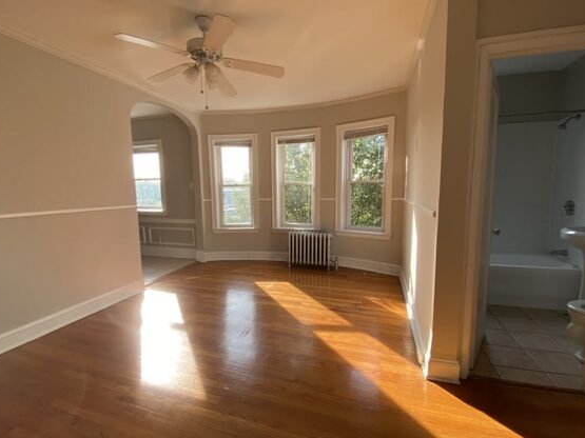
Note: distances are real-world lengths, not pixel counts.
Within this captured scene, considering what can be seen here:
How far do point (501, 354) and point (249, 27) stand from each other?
315 cm

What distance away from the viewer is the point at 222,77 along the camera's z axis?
2512 millimetres

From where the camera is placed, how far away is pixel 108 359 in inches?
82.3

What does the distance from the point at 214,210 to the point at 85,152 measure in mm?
2307

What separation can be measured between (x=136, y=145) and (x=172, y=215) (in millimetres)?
1453

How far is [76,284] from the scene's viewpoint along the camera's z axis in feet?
9.02

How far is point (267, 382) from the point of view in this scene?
186cm

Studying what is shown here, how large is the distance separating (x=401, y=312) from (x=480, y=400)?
1.22 m

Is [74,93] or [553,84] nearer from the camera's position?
[74,93]

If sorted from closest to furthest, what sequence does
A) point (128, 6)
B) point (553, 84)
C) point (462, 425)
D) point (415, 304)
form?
1. point (462, 425)
2. point (128, 6)
3. point (415, 304)
4. point (553, 84)

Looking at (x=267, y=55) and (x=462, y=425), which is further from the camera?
(x=267, y=55)

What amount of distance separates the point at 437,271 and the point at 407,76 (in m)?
2.57

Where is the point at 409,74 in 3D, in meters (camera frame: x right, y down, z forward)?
(1.32, -1.66, 3.36)

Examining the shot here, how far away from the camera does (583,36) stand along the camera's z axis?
160 cm

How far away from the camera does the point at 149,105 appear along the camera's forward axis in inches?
168

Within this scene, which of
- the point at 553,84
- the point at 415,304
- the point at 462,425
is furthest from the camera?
the point at 553,84

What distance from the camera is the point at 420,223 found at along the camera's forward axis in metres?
2.56

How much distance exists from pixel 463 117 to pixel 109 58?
3133mm

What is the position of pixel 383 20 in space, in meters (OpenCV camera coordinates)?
(0.68, -1.51, 2.22)

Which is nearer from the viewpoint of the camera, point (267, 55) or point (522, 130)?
point (267, 55)

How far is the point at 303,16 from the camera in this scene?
2.13 m

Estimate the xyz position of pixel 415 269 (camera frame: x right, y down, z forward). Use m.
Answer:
(1.12, 0.46, 2.70)

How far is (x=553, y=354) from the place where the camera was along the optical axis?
2213 mm
